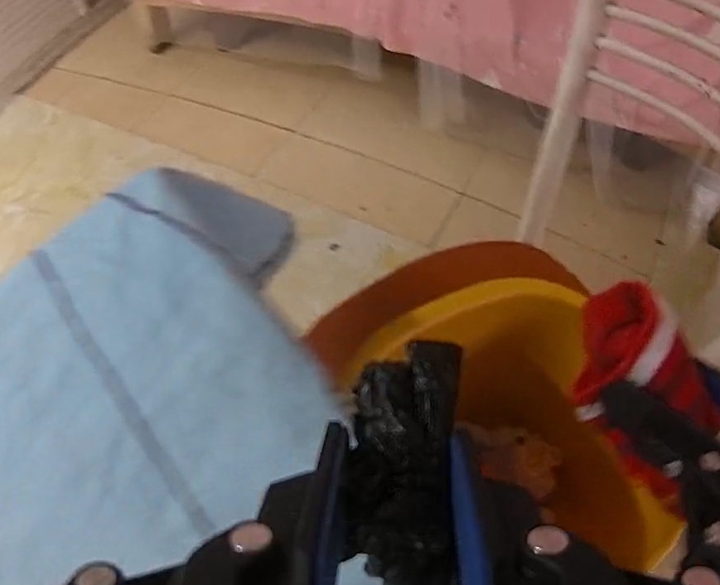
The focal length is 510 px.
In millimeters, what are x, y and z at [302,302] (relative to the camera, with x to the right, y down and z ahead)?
(-122, 20, 1093)

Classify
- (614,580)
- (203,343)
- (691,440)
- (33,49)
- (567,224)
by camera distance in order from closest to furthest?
(614,580) < (691,440) < (203,343) < (567,224) < (33,49)

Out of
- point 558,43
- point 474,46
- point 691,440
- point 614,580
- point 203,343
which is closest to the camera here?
point 614,580

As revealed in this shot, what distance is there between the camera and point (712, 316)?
1.017 m

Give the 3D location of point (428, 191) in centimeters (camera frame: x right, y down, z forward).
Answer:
(16.5, -24.6, 122.2)

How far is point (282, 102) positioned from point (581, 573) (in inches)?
59.27

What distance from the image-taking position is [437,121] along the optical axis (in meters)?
1.266

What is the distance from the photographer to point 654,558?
0.794 feet

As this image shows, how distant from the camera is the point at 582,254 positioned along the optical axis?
3.648 feet

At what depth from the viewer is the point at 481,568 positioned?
7.0 centimetres

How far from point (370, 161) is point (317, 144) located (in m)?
0.159

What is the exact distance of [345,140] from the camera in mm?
1322

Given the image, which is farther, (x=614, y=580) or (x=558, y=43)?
(x=558, y=43)

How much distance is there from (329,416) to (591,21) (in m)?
0.414

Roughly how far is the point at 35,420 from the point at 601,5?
510mm

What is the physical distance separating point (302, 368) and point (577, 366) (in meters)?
0.257

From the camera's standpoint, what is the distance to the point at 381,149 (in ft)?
4.258

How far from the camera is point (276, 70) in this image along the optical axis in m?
1.500

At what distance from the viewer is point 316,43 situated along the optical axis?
1.475m

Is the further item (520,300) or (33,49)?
(33,49)

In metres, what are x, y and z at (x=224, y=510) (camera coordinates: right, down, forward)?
(-0.053, 0.083, 0.179)

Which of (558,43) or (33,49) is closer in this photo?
(558,43)

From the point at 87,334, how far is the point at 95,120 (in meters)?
1.577
